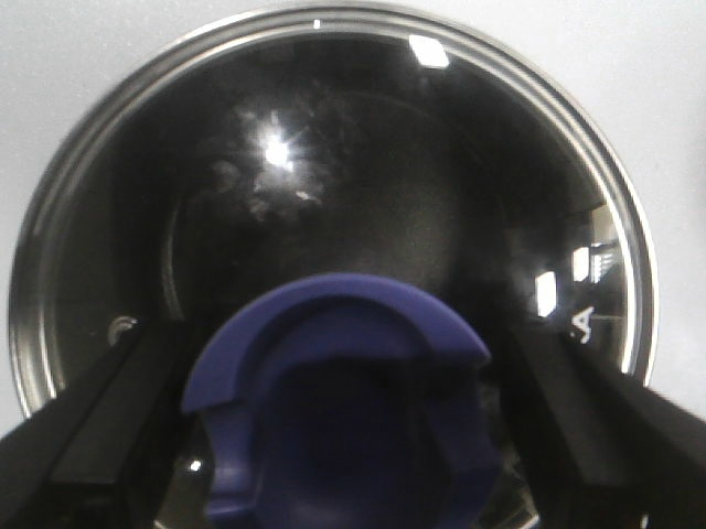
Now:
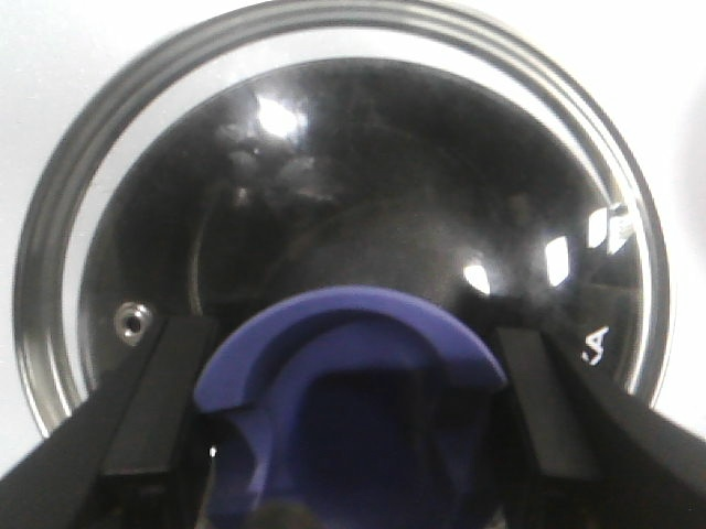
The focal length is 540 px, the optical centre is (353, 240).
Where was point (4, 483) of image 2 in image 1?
on the gripper
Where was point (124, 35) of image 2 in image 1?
out of view
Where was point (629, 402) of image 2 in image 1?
on the gripper
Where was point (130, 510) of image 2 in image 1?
on the gripper
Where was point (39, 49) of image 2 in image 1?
out of view
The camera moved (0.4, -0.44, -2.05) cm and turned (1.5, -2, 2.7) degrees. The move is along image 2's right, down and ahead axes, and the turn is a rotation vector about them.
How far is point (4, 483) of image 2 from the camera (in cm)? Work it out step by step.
Match in image 1: it moves with the camera, so can't triangulate
Estimated depth: about 6.6 cm
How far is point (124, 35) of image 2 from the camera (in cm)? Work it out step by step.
Match in image 1: out of view, so can't triangulate
Estimated depth: about 23.8 cm
